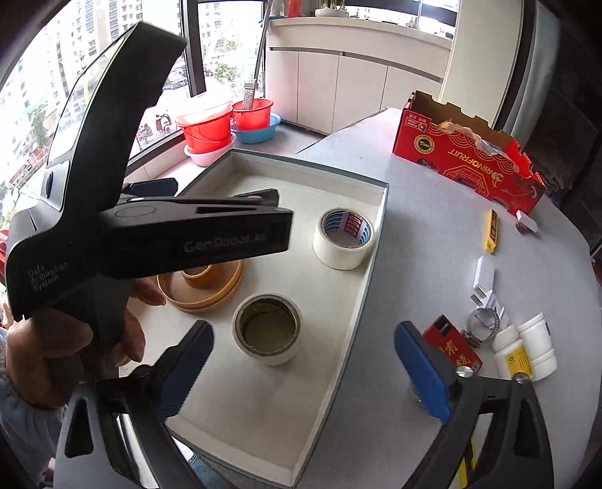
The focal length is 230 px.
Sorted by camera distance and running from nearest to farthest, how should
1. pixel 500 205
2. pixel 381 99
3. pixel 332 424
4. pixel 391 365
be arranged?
1. pixel 332 424
2. pixel 391 365
3. pixel 500 205
4. pixel 381 99

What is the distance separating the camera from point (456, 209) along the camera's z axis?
0.915 feet

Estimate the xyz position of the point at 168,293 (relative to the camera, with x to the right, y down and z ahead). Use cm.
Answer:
(-12.0, 3.2, 18.0)

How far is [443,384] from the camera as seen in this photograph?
0.06 metres

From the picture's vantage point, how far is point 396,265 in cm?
22.0

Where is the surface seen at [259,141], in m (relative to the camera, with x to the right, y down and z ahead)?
(-0.293, -0.763, 1.380)

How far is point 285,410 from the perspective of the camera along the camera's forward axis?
142 millimetres

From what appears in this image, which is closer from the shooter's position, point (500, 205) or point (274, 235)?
point (274, 235)

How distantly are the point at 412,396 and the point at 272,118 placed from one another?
165.9 centimetres

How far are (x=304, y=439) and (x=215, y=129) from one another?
134.3 centimetres

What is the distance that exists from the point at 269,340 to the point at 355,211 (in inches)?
5.40

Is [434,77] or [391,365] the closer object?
[391,365]

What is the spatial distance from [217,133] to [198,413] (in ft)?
4.33

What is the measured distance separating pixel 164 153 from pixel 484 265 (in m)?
1.57

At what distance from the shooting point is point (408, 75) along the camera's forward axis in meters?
0.77

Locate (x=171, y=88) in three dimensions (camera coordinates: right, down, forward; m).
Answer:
(-0.815, -1.045, 0.970)

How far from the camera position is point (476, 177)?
0.29 meters

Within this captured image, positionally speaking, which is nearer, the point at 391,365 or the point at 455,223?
the point at 391,365

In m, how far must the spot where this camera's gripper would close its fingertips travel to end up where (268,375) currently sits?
0.06

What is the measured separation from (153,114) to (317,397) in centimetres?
159.9

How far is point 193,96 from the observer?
1.10m

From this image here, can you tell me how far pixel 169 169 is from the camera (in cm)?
124.5

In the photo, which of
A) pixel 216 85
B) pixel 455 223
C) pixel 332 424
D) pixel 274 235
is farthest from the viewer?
pixel 216 85

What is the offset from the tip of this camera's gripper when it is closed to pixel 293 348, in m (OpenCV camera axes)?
(-0.008, 0.025, 0.020)

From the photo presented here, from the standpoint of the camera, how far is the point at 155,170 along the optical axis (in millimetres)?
1168

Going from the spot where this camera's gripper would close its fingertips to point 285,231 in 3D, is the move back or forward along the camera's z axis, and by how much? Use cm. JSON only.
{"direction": "back", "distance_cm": 2.8}

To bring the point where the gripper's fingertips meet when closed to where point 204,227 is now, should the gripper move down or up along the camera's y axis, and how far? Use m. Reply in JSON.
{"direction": "up", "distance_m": 0.047}
